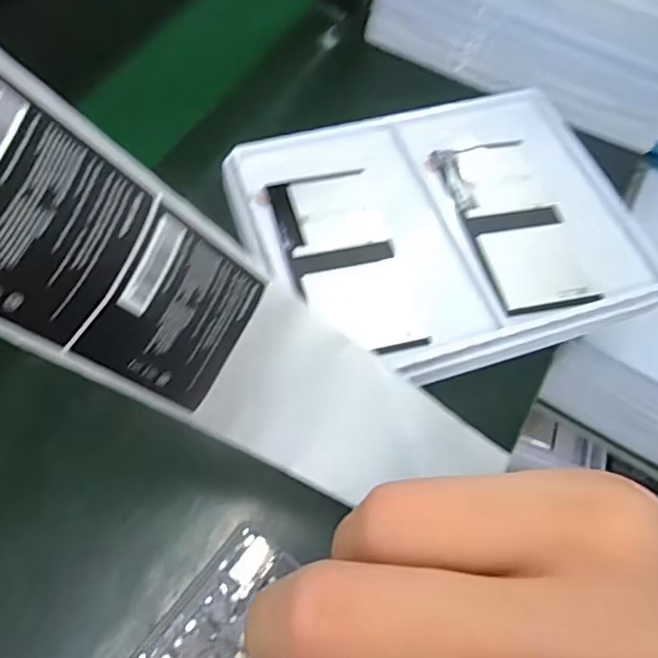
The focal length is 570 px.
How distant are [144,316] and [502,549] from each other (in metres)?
0.19

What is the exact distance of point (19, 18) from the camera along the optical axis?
1.949 ft

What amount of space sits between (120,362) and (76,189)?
0.259 ft

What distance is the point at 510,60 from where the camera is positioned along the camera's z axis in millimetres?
603

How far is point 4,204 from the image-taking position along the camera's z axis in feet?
0.63

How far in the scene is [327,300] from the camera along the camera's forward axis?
1.493 feet

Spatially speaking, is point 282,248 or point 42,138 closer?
point 42,138

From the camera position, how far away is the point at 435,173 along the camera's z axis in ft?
1.73

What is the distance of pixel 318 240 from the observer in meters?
0.48

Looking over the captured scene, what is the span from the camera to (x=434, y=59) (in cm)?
63.3

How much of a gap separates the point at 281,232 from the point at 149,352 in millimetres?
238

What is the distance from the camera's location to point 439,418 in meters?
0.42

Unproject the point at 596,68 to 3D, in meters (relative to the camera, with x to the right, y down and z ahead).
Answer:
(0.256, -0.253, 0.572)

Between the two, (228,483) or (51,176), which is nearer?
(51,176)

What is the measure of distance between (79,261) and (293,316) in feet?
0.45

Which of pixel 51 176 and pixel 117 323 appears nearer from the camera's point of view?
pixel 51 176

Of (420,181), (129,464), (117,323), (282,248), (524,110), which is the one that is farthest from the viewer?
(524,110)

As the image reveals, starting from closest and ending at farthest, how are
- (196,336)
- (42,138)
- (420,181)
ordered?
1. (42,138)
2. (196,336)
3. (420,181)

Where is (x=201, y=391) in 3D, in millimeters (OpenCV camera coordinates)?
(-66, 32, 291)

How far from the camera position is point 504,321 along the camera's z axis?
0.46 m

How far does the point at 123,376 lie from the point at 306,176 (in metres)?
0.30

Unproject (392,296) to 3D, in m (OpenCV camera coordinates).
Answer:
(0.049, -0.027, 0.469)

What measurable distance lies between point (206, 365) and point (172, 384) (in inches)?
0.79
